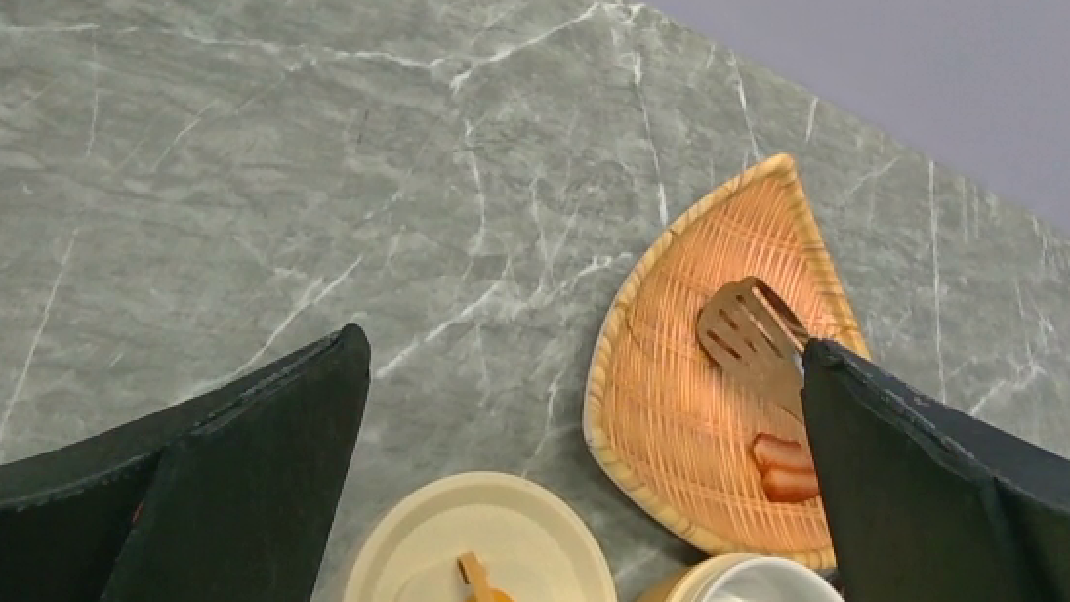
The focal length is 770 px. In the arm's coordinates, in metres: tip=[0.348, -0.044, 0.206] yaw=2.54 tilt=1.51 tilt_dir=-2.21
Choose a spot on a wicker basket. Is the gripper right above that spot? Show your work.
Wicker basket: pixel (674, 427)
Where the gripper would land: (318, 557)
Offset right in the picture ≈ 0.157 m
Offset up in the picture ≈ 0.085 m
Picture right, in the arm's axes = (cos(yaw), sin(yaw)) = (cos(2.54), sin(2.54)) = (-0.824, 0.566)
Picture up, in the arm's axes = (-sin(yaw), cos(yaw)) = (-0.566, -0.824)
Move = offset right * picture right + offset up * picture up = 0.157 * (-0.824, 0.566) + 0.085 * (-0.566, -0.824) = (-0.177, 0.019) m
Target = tip + move = (0.348, -0.044) + (-0.177, 0.019) = (0.171, -0.025) m
Distance to move = sqrt((-0.177)^2 + 0.019^2) = 0.178 m
Lined up (within 0.02 m)? 0.178 >= 0.02, so no
